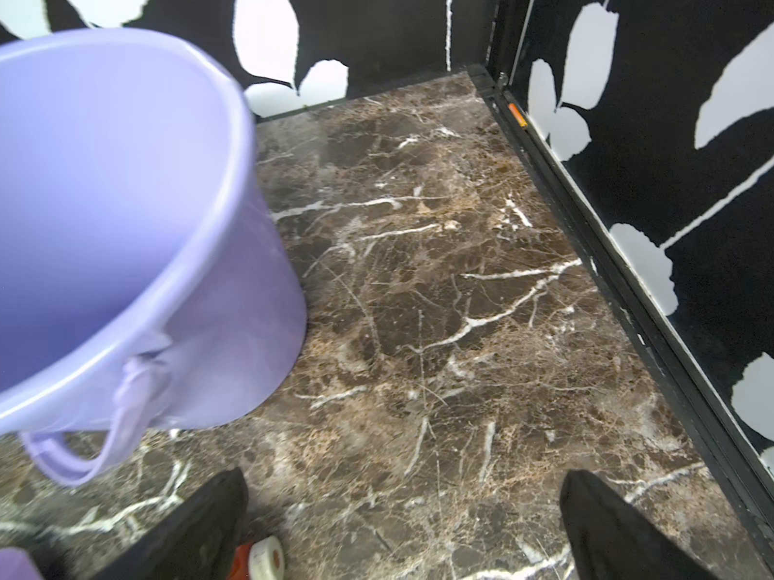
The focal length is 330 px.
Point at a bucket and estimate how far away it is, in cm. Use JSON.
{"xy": [125, 317], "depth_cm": 11.1}
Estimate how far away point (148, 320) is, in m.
0.11
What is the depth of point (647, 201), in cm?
32.9
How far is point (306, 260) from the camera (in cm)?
33.0
